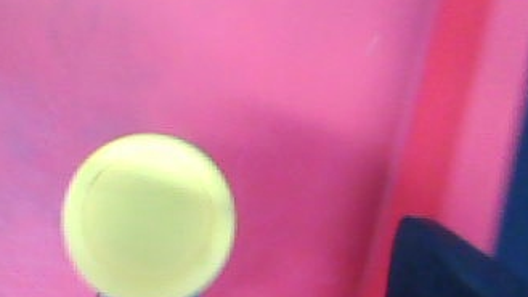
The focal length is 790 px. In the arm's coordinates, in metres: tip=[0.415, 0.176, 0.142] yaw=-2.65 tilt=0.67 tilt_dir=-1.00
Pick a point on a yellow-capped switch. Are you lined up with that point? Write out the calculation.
Yellow-capped switch: pixel (148, 219)
Spot straight below the gripper: (158, 295)
Error right in the image ≈ -0.002 m
Error up in the image ≈ 0.017 m
Image right, in the arm's axes = (cos(yaw), sin(yaw)) = (cos(-2.65), sin(-2.65)) = (-0.882, -0.472)
Image up, in the arm's axes = (-sin(yaw), cos(yaw)) = (0.472, -0.882)
Move = error right × image right + error up × image up = -0.002 × (-0.882, -0.472) + 0.017 × (0.472, -0.882) = (0.010, -0.014) m
New position = tip + move = (0.415, 0.176) + (0.010, -0.014) = (0.425, 0.162) m
Length of the move = √(0.010² + (-0.014)²) = 0.017 m
Lined up (within 0.02 m)? 0.017 < 0.02, so yes
